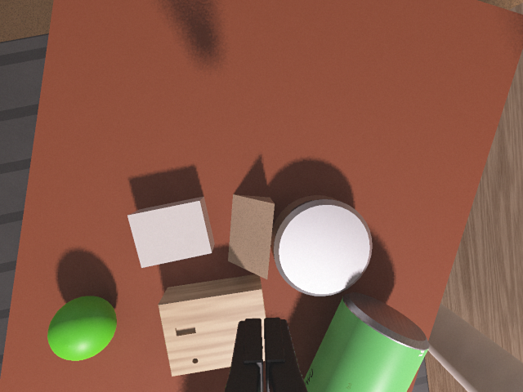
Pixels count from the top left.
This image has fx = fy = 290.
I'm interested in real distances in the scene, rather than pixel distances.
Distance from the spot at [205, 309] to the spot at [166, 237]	7.0cm
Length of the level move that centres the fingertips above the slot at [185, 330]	9.1cm
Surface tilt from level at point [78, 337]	22°
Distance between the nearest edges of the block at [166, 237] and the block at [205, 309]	3.2cm
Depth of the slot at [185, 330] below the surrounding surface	0.3cm
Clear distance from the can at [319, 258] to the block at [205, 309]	2.0cm
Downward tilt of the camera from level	81°
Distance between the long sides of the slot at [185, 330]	0.8cm
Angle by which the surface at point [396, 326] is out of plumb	0°
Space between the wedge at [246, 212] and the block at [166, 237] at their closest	1.3cm
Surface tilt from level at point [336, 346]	73°
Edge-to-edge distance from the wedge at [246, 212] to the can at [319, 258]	0.4cm
